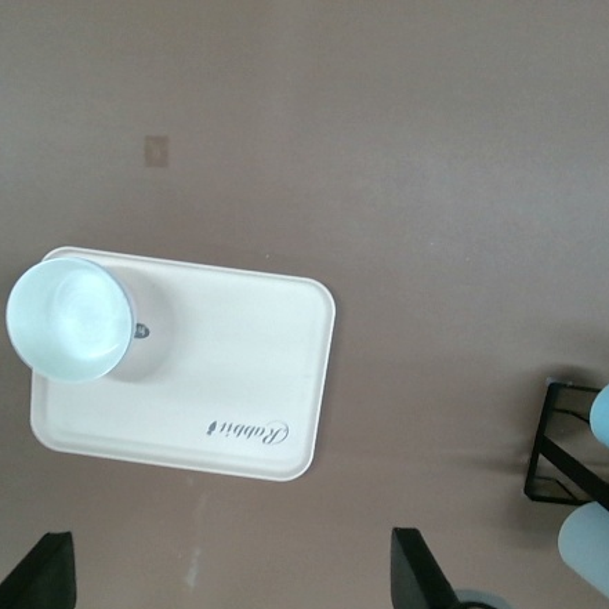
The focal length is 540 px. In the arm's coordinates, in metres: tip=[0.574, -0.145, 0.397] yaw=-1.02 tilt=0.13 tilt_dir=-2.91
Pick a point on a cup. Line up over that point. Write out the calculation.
Cup: at (73, 327)
Where the gripper would land: (275, 318)
Offset right in the image ≈ -0.204 m
Offset up in the image ≈ -0.006 m
Image right, in the arm's axes = (cos(yaw), sin(yaw)) = (cos(-1.02), sin(-1.02)) = (0.523, -0.852)
Image up, in the arm's axes = (-sin(yaw), cos(yaw)) = (0.852, 0.523)
Move = offset right · image right + offset up · image up = -0.204 · (0.523, -0.852) + (-0.006) · (0.852, 0.523) = (-0.112, 0.171) m
New position = tip + move = (0.574, -0.145) + (-0.112, 0.171) = (0.462, 0.026) m
Distance to move = √((-0.112)² + 0.171²) = 0.204 m
Lined up before moving (within 0.02 m)? 0.204 ≥ 0.02, so no
